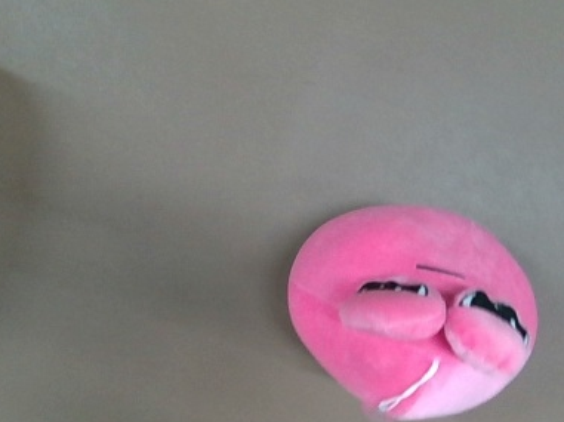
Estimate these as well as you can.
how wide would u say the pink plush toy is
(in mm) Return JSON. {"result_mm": 172}
